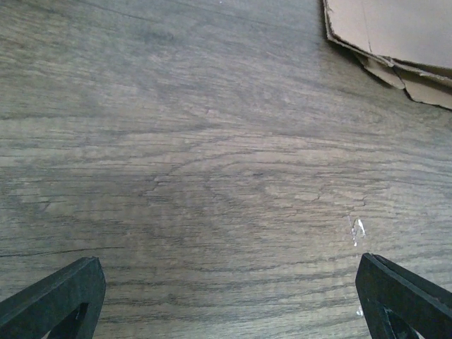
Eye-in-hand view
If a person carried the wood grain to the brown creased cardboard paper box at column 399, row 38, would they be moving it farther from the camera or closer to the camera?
Farther

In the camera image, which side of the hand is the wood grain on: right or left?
Left

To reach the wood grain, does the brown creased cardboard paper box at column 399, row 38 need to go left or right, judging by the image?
Left

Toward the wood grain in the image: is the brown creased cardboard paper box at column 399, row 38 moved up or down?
Down

